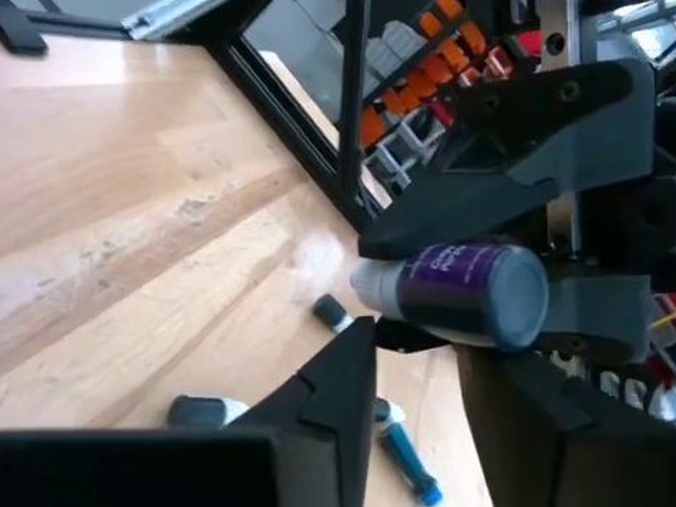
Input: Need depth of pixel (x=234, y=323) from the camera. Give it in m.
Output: 0.31 m.
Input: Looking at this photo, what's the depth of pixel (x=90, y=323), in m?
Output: 0.24 m.
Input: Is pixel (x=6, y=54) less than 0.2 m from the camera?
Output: No.
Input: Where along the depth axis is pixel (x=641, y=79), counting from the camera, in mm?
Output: 105 mm.
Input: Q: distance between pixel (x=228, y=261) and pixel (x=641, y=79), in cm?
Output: 29 cm.
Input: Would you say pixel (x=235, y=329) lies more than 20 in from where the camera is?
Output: No.
